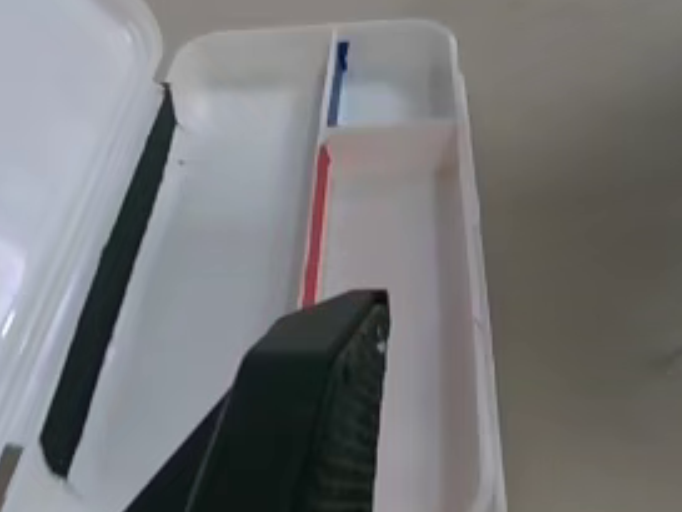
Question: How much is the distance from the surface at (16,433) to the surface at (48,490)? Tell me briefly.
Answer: Around 1.4 cm, point to point.

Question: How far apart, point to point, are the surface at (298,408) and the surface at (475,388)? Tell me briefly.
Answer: Around 12.5 cm, point to point.

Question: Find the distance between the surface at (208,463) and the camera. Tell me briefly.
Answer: Maybe 7.1 cm.

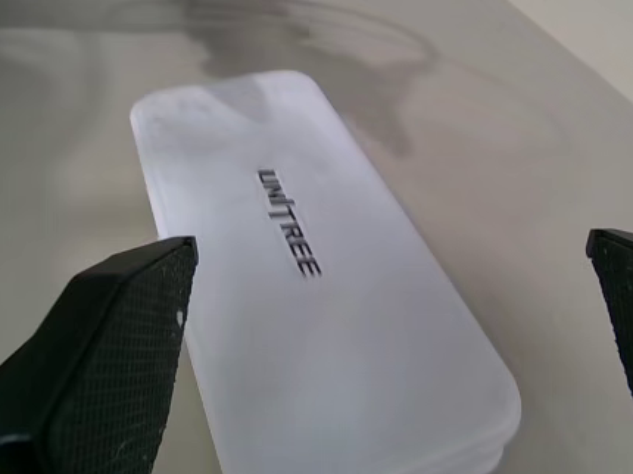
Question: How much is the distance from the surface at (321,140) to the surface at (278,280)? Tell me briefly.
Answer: Around 8.6 cm, point to point.

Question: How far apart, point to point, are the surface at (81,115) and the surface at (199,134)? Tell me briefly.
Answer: Around 6.2 cm, point to point.

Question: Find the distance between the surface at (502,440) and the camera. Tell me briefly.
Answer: Maybe 16.9 cm.

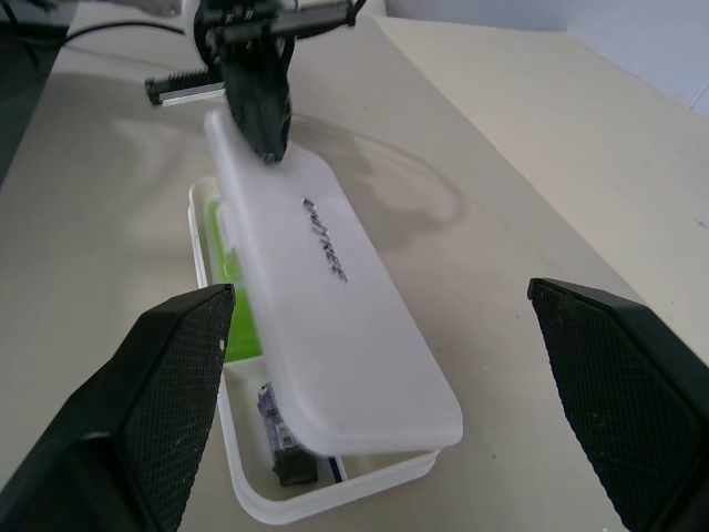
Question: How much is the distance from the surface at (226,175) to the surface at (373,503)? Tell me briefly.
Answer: Around 15.8 cm, point to point.

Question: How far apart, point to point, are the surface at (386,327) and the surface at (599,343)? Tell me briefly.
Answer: Around 10.8 cm, point to point.

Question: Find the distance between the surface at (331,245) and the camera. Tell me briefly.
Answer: Maybe 20.2 cm.

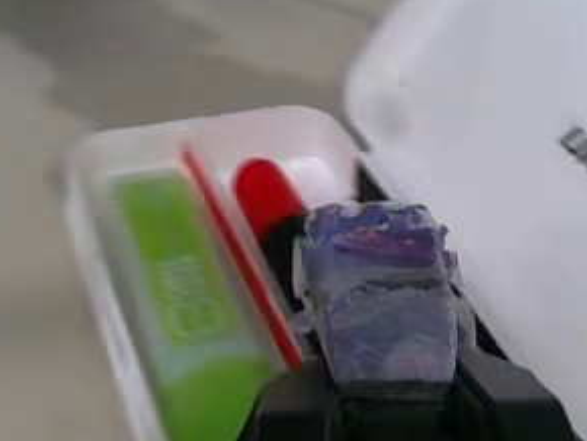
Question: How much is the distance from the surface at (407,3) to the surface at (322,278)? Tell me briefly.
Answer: Around 16.2 cm, point to point.

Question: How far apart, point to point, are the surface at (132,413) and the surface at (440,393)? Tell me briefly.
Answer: Around 11.9 cm, point to point.

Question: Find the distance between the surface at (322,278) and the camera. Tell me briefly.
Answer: Maybe 9.8 cm.

